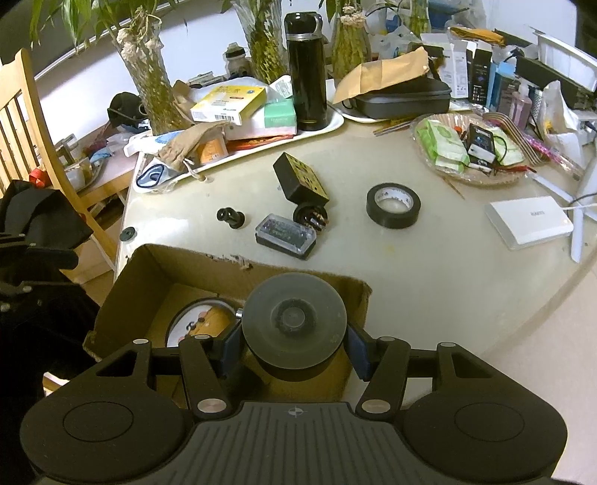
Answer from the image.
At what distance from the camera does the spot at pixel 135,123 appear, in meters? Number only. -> 0.675
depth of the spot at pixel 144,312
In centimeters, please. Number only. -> 27.7
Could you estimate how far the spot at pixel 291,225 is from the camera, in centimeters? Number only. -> 32.8
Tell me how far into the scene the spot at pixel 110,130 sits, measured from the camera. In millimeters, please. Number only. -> 782
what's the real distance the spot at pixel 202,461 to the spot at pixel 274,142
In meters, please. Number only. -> 0.488
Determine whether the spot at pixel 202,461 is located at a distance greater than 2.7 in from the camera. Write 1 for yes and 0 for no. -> 0
